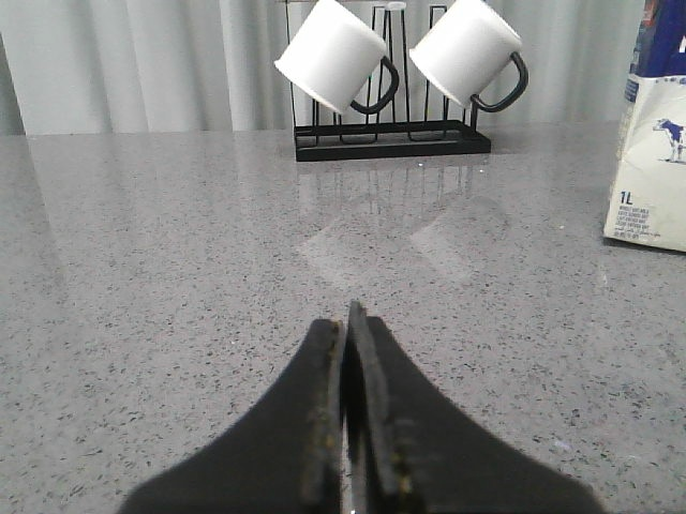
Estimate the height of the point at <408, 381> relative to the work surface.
roughly 101 mm
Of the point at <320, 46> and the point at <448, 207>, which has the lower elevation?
the point at <448, 207>
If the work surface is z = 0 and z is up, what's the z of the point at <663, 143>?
roughly 75 mm
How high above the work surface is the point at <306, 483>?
roughly 110 mm
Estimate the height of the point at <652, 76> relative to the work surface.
roughly 115 mm
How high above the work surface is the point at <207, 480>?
roughly 110 mm
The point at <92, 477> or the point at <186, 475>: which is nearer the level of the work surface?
the point at <92, 477>
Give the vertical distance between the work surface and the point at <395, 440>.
roughly 106 mm
